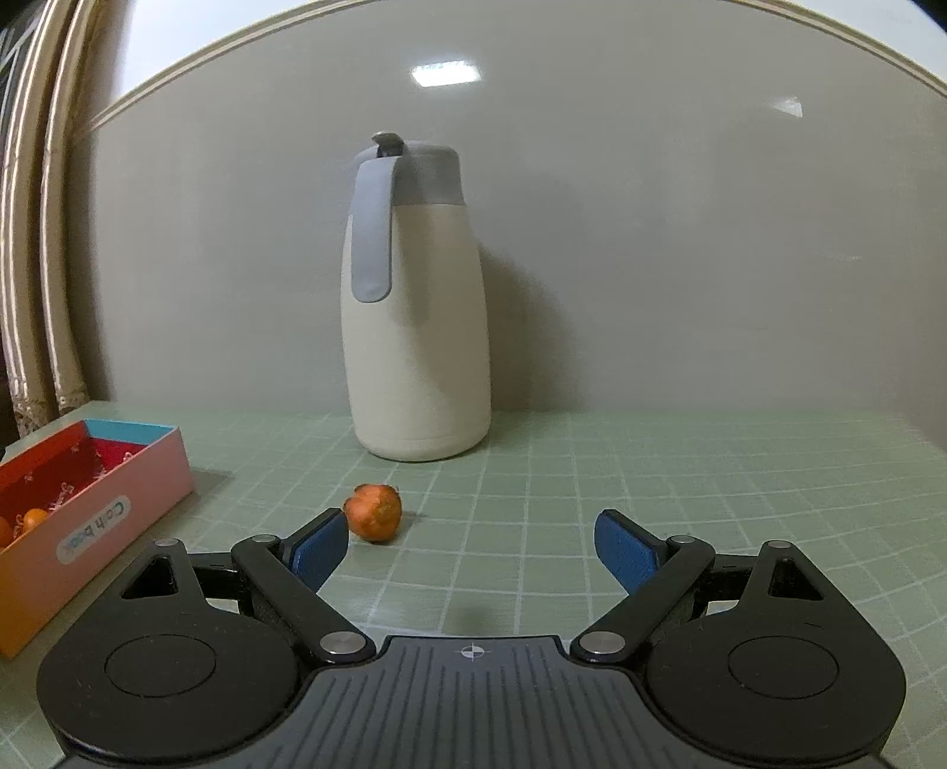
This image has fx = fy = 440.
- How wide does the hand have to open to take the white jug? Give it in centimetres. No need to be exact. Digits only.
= 12
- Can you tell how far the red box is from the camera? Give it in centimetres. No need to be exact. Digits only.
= 23
